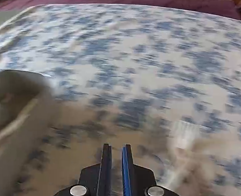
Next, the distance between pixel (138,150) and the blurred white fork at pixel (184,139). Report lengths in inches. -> 2.4
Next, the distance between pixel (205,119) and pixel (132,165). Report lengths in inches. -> 8.5
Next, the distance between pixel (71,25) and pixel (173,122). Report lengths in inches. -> 16.3
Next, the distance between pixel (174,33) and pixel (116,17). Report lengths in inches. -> 7.1
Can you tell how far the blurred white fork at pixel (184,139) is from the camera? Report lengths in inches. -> 10.1
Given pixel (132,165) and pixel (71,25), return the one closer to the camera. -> pixel (132,165)
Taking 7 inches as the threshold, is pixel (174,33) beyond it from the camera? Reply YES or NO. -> YES.
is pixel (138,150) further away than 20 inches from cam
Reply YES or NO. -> NO.
